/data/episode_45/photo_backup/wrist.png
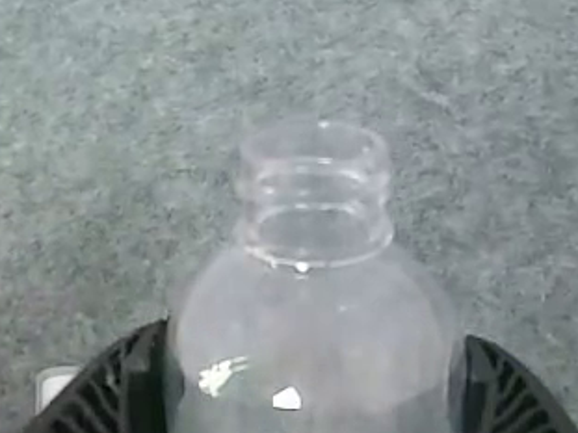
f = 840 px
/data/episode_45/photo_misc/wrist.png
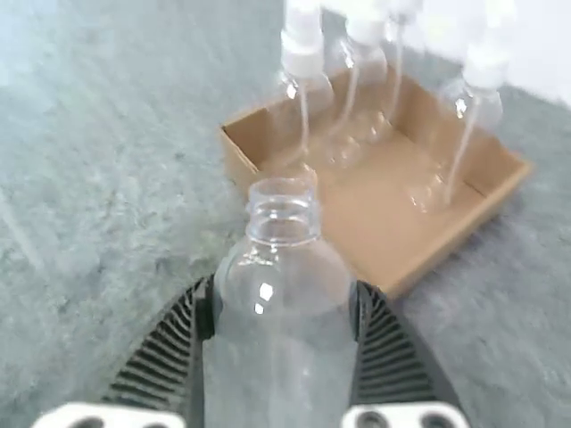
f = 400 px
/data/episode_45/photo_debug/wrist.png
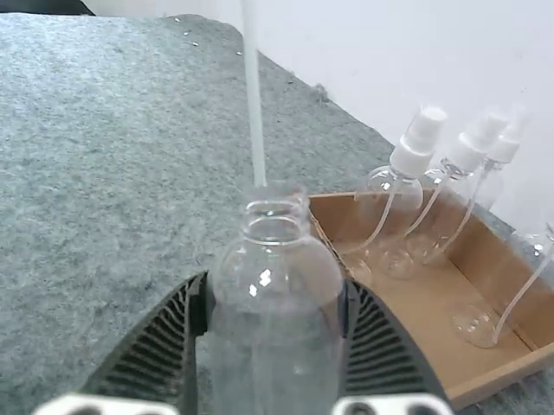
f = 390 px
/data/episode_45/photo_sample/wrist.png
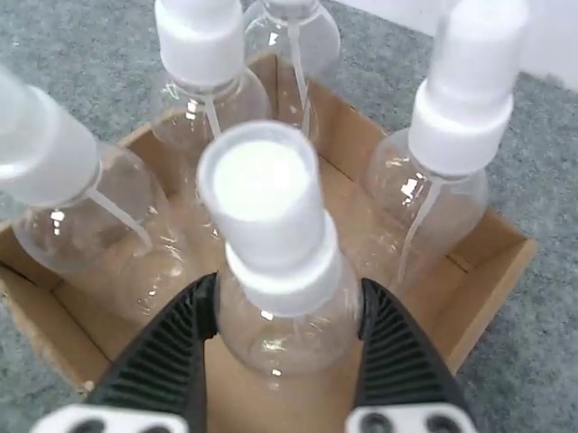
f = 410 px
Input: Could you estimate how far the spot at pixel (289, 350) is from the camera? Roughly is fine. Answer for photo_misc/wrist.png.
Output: 5 inches
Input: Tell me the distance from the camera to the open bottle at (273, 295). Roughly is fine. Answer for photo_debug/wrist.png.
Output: 5 inches
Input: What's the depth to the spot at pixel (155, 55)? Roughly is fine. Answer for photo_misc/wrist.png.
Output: 17 inches
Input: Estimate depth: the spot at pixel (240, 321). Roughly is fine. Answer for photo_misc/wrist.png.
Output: 5 inches
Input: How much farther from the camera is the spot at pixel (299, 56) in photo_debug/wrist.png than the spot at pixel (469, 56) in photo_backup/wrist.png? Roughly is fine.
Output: 11 inches
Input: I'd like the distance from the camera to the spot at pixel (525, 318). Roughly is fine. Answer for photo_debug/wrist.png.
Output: 12 inches
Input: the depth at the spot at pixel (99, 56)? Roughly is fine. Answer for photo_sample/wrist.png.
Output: 11 inches
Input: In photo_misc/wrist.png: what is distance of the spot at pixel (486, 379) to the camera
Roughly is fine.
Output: 10 inches
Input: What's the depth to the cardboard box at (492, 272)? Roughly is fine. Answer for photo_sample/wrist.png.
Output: 7 inches
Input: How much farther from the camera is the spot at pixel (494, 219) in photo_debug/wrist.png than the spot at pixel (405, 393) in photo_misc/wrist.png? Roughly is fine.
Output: 16 inches
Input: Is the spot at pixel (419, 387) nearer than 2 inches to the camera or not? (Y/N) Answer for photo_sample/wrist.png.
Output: N
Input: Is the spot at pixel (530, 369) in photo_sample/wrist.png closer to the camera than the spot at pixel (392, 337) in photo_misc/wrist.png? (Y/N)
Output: N
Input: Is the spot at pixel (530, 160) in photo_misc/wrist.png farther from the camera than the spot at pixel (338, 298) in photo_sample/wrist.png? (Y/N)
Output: Y
